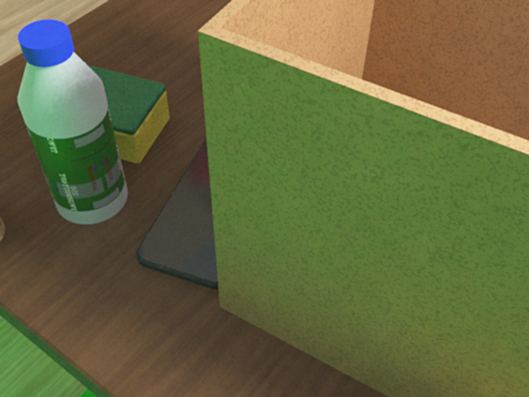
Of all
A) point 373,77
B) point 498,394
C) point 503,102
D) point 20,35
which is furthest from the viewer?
point 373,77

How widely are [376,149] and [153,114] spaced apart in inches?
11.63

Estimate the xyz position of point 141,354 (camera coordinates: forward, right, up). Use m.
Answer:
(0.410, -0.078, -0.100)

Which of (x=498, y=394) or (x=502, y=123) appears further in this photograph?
(x=502, y=123)

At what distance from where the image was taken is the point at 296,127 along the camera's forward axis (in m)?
0.274

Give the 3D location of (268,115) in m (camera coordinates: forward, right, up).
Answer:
(0.279, 0.002, 0.036)

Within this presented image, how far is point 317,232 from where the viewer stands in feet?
1.042

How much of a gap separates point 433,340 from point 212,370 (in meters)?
0.146

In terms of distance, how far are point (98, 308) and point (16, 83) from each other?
0.259m

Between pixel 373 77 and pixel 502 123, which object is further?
pixel 373 77

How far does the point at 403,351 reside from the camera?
0.350 m

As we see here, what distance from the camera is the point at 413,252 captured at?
0.289m

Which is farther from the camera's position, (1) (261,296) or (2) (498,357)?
(1) (261,296)

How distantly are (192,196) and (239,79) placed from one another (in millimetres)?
223

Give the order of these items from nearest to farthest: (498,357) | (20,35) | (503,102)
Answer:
1. (498,357)
2. (20,35)
3. (503,102)

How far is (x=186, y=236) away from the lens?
462 mm

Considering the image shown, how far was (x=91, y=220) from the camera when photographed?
1.559 ft

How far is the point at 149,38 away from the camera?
62.8cm

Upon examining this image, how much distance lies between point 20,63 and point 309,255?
1.306 feet

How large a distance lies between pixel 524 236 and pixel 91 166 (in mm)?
291

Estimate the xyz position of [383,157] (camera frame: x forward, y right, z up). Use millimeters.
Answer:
(259, 48, 17)

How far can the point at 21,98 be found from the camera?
405 millimetres

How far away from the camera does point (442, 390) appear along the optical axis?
1.168ft
